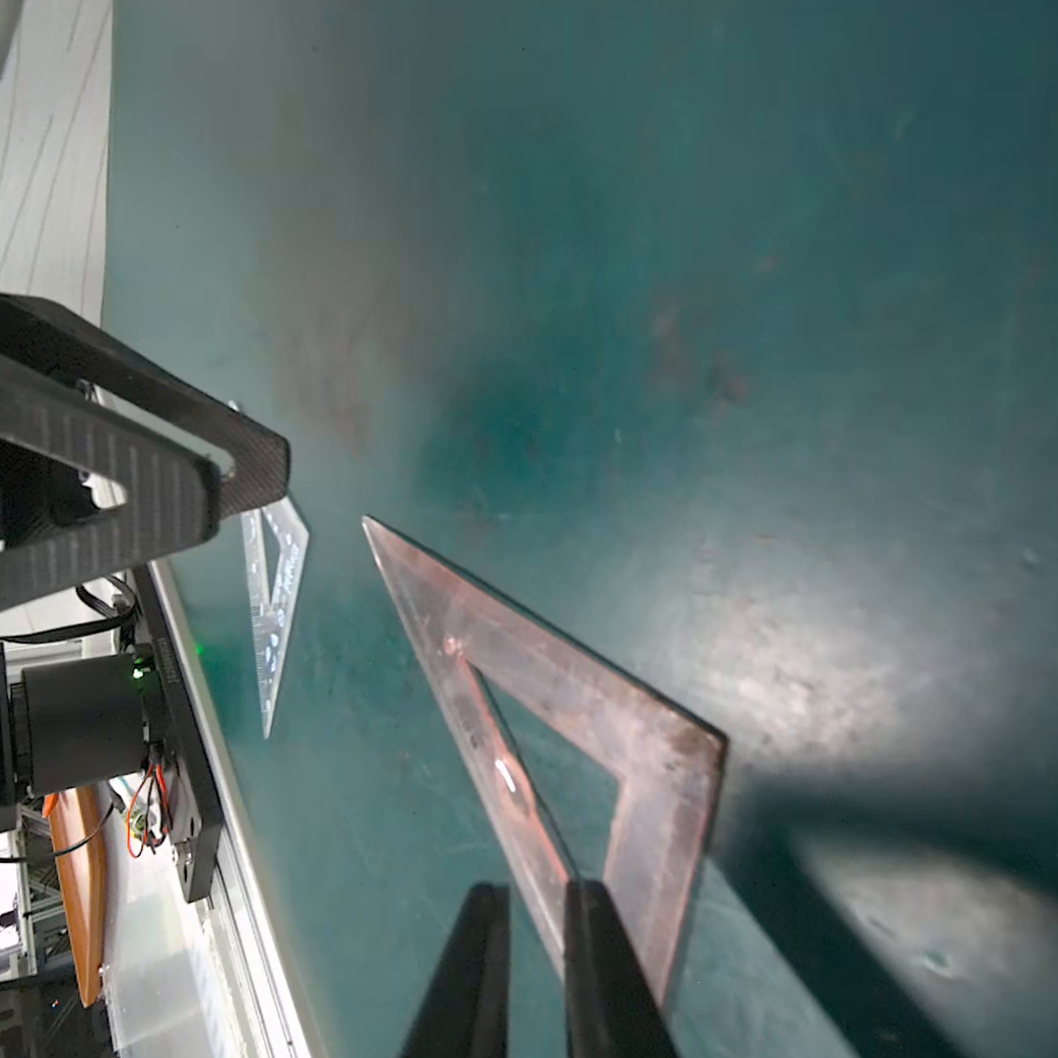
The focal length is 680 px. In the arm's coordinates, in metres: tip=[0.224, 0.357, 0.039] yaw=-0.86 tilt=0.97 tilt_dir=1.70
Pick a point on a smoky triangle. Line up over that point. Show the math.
Smoky triangle: at (664, 772)
Going straight down, the gripper lands at: (661, 867)
Offset right in the picture ~ 0.002 m
Offset up in the picture ~ 0.016 m
Picture right, in the arm's axes = (cos(yaw), sin(yaw)) = (cos(-0.86), sin(-0.86)) = (0.652, -0.758)
Picture up, in the arm's axes = (-sin(yaw), cos(yaw)) = (0.758, 0.652)
Move = offset right * picture right + offset up * picture up = 0.002 * (0.652, -0.758) + 0.016 * (0.758, 0.652) = (0.013, 0.009) m
New position = tip + move = (0.224, 0.357) + (0.013, 0.009) = (0.237, 0.366) m
Distance to move = sqrt(0.013**2 + 0.009**2) = 0.016 m
Lined up already (within 0.02 m)? 0.016 < 0.02, so yes
